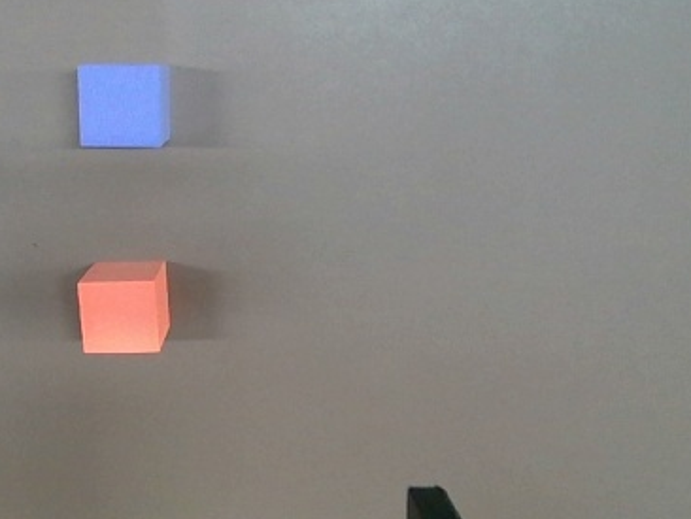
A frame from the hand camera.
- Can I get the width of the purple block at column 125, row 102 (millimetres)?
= 67
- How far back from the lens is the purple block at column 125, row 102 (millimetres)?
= 535
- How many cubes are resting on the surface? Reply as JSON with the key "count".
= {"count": 2}
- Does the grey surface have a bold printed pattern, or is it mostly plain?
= The grey surface is mostly plain, with no bold printed pattern.
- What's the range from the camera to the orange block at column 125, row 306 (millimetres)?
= 578
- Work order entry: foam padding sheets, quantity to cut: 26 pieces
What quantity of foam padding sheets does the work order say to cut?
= The work order says to cut 26 pieces.
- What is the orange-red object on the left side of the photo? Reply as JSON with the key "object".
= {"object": "cube"}
